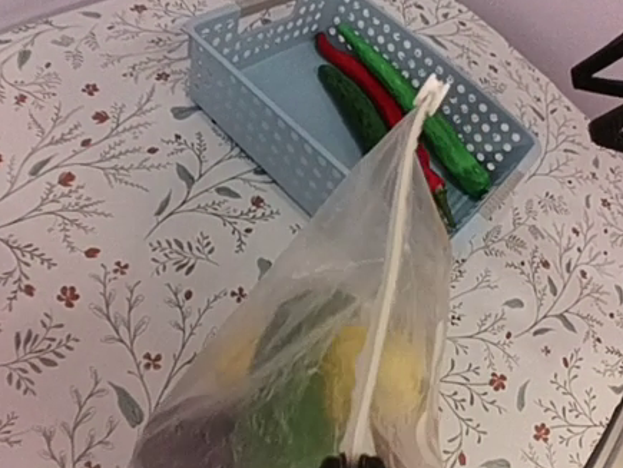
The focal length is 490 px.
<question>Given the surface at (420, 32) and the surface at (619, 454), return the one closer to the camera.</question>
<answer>the surface at (619, 454)</answer>
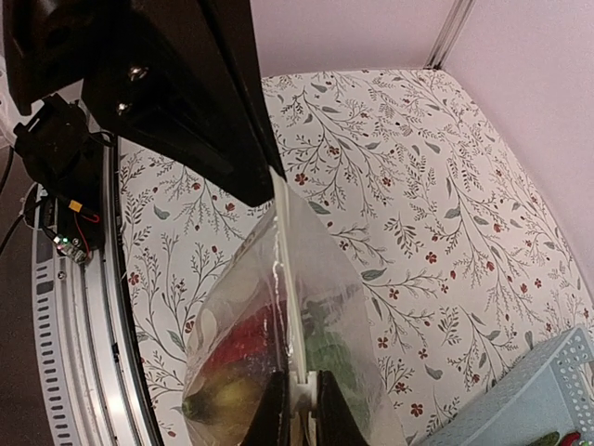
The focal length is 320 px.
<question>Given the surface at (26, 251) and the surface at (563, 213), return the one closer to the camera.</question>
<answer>the surface at (26, 251)</answer>
